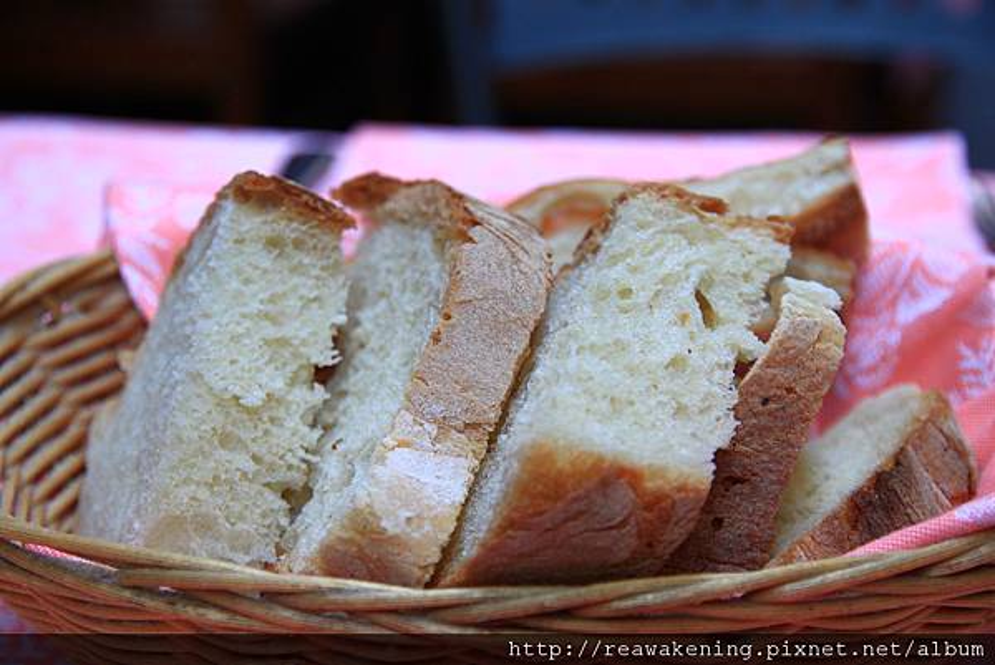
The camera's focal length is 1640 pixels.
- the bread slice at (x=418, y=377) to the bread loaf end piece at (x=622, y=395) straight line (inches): 2
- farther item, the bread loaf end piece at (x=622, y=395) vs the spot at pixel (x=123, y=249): spot at pixel (x=123, y=249)
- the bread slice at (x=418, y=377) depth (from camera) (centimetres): 36
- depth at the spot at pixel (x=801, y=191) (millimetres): 432
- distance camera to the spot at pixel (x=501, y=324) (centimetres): 36
